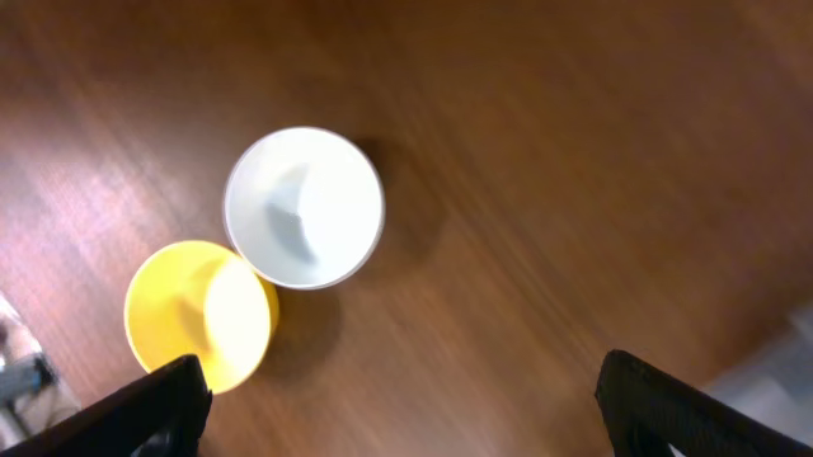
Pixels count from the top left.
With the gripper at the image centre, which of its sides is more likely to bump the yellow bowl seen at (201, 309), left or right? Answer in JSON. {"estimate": "left"}
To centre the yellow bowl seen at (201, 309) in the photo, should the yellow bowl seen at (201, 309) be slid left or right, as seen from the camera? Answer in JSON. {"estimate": "right"}
